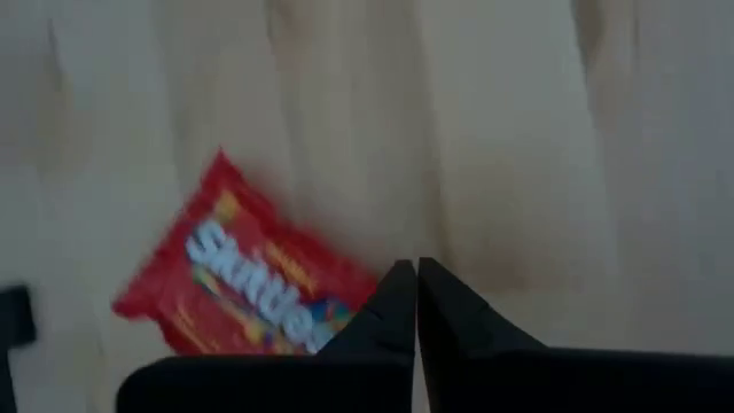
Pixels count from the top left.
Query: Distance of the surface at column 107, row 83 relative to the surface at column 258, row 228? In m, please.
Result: 0.087 meters
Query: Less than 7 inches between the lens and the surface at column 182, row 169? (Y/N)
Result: Y
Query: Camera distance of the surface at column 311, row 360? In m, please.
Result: 0.035 meters
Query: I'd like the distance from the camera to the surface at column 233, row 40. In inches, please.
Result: 4.9 inches
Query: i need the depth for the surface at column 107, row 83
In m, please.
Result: 0.139 meters
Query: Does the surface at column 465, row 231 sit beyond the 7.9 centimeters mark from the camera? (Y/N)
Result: Y
